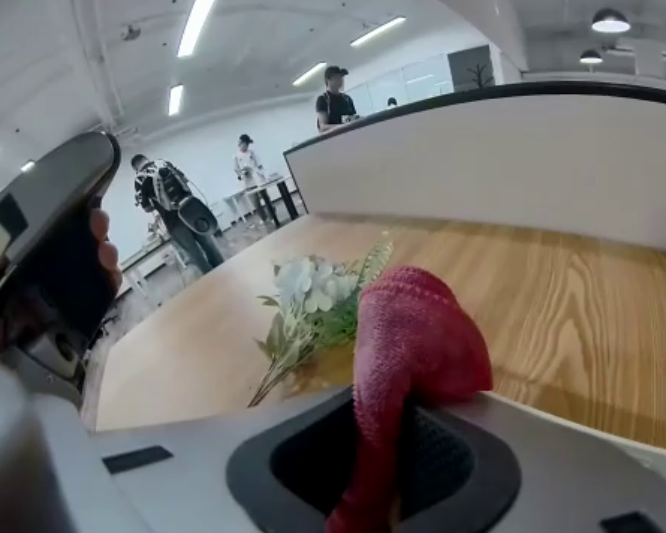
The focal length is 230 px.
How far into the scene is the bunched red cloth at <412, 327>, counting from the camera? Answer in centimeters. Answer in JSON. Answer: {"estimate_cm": 9.0}
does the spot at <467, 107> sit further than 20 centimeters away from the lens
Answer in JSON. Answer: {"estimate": true}
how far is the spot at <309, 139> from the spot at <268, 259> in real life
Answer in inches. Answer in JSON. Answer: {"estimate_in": 15.2}
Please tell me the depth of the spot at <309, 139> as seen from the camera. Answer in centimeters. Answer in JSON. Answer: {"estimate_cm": 66.7}
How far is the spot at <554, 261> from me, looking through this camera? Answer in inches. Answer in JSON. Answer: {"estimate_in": 9.4}
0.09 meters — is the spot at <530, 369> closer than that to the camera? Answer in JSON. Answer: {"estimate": false}
